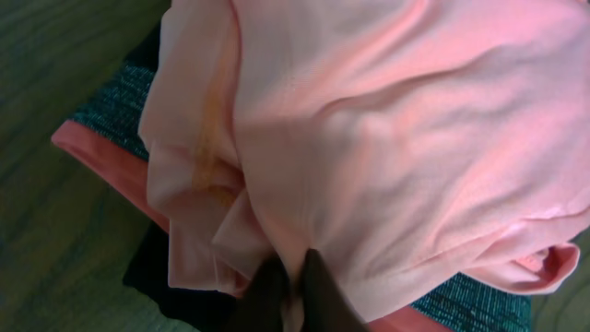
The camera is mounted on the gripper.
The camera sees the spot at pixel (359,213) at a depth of 10.0 cm.
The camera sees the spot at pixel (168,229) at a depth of 11.5 cm.
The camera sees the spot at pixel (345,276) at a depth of 9.7 cm.
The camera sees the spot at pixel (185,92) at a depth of 10.6 cm.
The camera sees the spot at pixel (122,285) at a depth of 12.5 cm.
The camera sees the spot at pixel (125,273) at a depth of 11.8 cm.
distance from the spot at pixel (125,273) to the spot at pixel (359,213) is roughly 9.5 cm
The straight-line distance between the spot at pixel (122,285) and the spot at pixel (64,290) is 2.2 cm.
